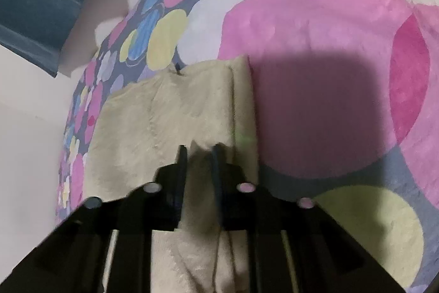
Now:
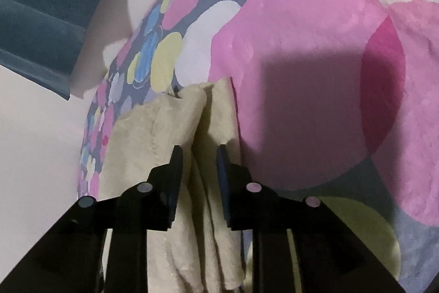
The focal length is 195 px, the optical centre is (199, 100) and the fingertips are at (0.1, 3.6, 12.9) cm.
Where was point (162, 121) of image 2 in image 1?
[163, 99]
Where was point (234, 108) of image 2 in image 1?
[251, 87]
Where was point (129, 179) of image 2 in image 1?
[121, 162]
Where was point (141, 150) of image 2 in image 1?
[136, 130]
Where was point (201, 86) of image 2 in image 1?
[212, 62]
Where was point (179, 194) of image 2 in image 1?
[185, 193]
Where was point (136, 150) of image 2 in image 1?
[131, 130]
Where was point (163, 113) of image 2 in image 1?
[165, 89]
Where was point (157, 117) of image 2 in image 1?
[157, 94]
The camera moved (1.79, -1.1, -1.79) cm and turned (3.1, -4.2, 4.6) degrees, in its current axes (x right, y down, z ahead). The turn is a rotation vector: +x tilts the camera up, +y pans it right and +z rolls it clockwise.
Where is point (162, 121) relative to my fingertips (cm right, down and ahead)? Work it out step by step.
In image 1: (163, 99)
Lens distortion: small
With the camera's turn undone = (163, 99) rotated by (-3.1, 4.2, -4.6) degrees = (178, 112)
Disparity in x = 178 - 162 = 16 px
Pixels from centre = 178 - 199 = -21 px
Depth = (focal length * move right - pixels from centre * move ahead) / disparity = (195 * 1.79 - (-21) * (-1.79)) / 16 = (349.05 - 37.59) / 16 = 311.46 / 16 = 19.5 cm
Right of the camera = (x - centre x) * depth / focal length = (162 - 199) * 19.5 / 195 = -3.7 cm
Down from the camera = (y - centre y) * depth / focal length = (121 - 100) * 19.5 / 195 = 2.1 cm
Offset = (right, down, depth) - fingertips = (-3.7, 2.1, 19.5) - (0.1, 3.6, 12.9) = (-3.8, -1.5, 6.6) cm
Between the fingers? no
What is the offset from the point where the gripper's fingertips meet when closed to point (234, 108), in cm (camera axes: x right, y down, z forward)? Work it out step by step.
In image 1: (251, 87)
Lens distortion: small
With the camera's turn undone = (251, 87) rotated by (-3.1, 4.2, -4.6) degrees = (266, 93)
Disparity in x = 266 - 234 = 32 px
Pixels from centre = 266 - 199 = 67 px
Depth = (focal length * move right - pixels from centre * move ahead) / disparity = (195 * 1.79 - 67 * (-1.79)) / 32 = (349.05 - (-119.93)) / 32 = 468.98 / 32 = 14.7 cm
Right of the camera = (x - centre x) * depth / focal length = (234 - 199) * 14.7 / 195 = 2.6 cm
Down from the camera = (y - centre y) * depth / focal length = (108 - 100) * 14.7 / 195 = 0.6 cm
Offset = (right, down, depth) - fingertips = (2.6, 0.6, 14.7) - (0.1, 3.6, 12.9) = (2.5, -3.0, 1.8) cm
Between the fingers? no
